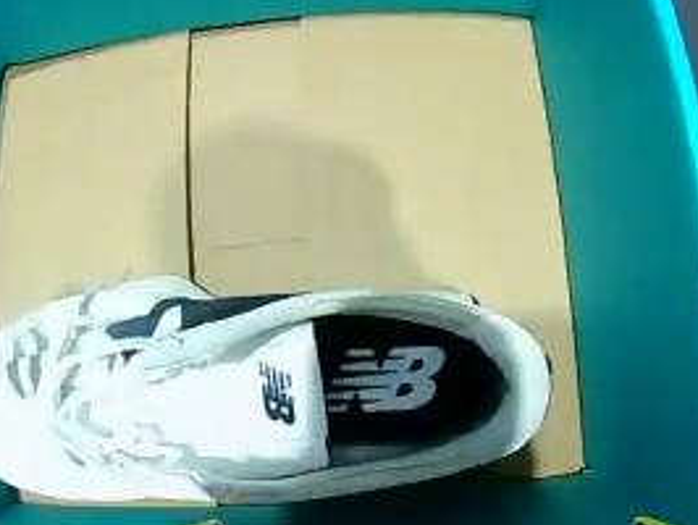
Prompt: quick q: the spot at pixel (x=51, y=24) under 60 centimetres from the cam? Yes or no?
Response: Yes

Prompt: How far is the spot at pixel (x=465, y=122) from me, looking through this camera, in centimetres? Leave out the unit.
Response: 31.3

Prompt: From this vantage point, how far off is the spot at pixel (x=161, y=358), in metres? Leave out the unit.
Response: 0.206

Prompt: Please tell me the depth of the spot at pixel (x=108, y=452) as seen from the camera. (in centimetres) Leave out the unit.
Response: 19.9

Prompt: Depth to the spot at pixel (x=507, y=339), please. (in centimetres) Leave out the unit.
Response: 17.8

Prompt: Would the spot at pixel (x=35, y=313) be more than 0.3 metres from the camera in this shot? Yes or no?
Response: No

